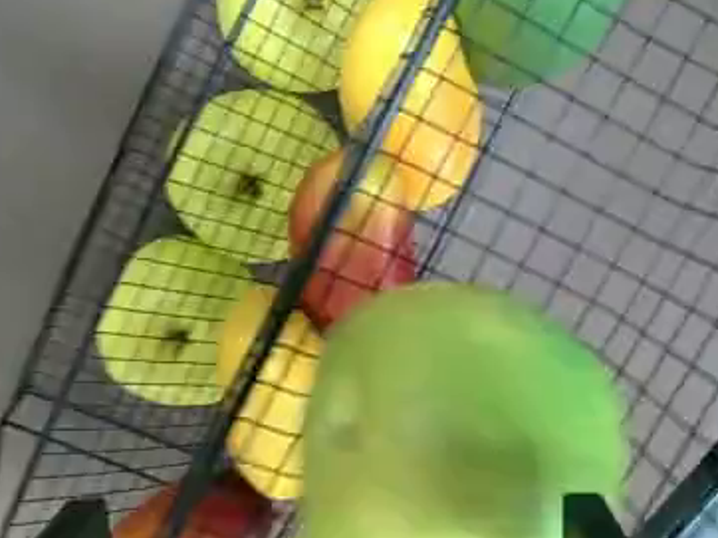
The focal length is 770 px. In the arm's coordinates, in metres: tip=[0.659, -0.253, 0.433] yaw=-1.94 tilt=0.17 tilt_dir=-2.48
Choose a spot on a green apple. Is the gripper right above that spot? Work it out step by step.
Green apple: pixel (463, 445)
Where the gripper would land: (335, 450)
Error right in the image: about 0.027 m
Error up in the image: about 0.005 m
Image right, in the arm's axes = (cos(yaw), sin(yaw)) = (cos(-1.94), sin(-1.94)) = (-0.361, -0.933)
Image up, in the arm's axes = (-sin(yaw), cos(yaw)) = (0.933, -0.361)
Move = error right * image right + error up * image up = 0.027 * (-0.361, -0.933) + 0.005 * (0.933, -0.361) = (-0.005, -0.027) m
Target = tip + move = (0.659, -0.253) + (-0.005, -0.027) = (0.654, -0.280) m
Length of the move = sqrt((-0.005)^2 + (-0.027)^2) = 0.027 m
Lined up (within 0.02 m)? 0.027 >= 0.02, so no
